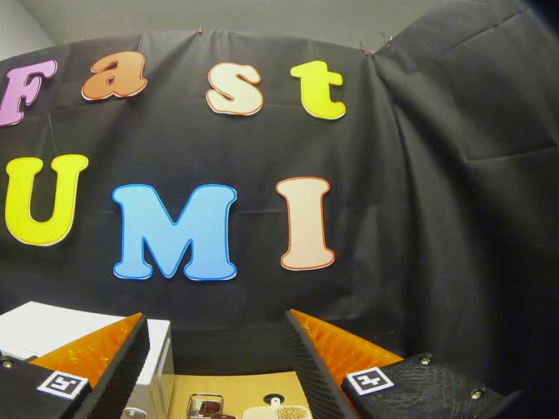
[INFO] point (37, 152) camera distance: 0.532 m
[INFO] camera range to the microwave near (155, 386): 0.325 m
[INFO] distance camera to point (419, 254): 0.760 m
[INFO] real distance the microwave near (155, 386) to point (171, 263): 0.400 m
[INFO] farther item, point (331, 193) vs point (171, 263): point (331, 193)
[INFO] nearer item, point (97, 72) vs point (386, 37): point (97, 72)
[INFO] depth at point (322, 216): 0.808 m
